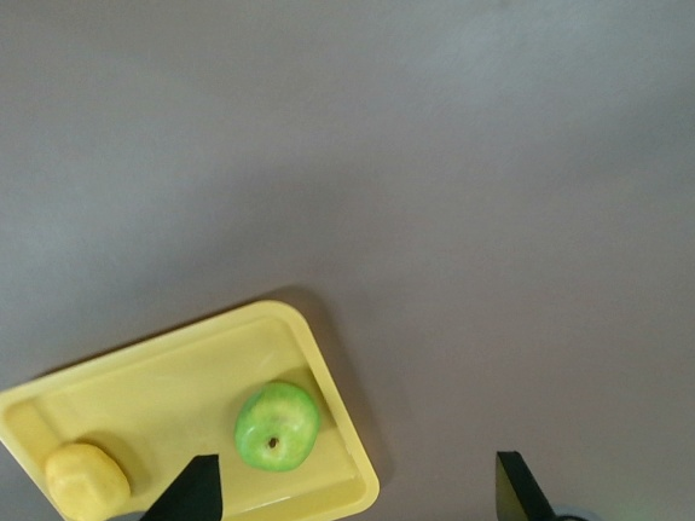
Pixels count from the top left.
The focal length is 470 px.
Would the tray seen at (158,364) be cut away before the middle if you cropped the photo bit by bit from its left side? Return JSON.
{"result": "yes"}
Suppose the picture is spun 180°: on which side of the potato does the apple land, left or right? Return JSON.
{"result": "left"}
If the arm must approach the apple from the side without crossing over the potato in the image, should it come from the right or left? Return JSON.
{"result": "right"}
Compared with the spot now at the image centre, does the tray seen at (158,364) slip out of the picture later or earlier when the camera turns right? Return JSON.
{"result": "earlier"}
